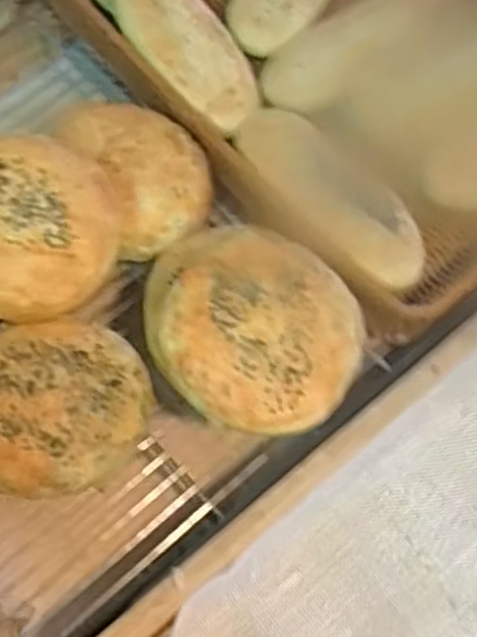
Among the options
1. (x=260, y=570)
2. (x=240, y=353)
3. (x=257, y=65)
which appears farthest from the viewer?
(x=257, y=65)

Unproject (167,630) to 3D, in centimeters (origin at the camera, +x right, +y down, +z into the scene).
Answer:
(-4.4, 19.6, 48.8)

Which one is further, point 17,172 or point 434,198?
point 434,198

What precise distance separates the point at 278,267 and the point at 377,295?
0.082 m

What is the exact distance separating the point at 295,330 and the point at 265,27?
25.8cm

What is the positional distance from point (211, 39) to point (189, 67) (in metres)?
0.029

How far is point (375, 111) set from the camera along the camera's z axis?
1.864 feet

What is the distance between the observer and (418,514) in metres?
0.522

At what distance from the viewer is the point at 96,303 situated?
0.578 m

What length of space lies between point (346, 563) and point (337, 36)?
37.3 cm

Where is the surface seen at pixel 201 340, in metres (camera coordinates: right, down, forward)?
(-0.021, 0.013, 0.442)

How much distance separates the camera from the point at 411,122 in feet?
1.851

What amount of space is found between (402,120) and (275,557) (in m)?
0.312

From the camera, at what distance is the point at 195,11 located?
56.7cm

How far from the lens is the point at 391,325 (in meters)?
0.516

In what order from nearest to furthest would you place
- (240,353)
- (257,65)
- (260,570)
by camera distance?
(240,353)
(260,570)
(257,65)

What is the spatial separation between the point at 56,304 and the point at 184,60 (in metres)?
0.206

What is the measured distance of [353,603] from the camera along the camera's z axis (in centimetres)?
50.1

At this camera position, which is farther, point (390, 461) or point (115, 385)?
point (390, 461)

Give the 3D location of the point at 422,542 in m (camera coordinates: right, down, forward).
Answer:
(0.121, 0.147, 0.516)

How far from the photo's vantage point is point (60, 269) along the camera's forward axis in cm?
47.2

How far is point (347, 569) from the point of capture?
50.8 centimetres
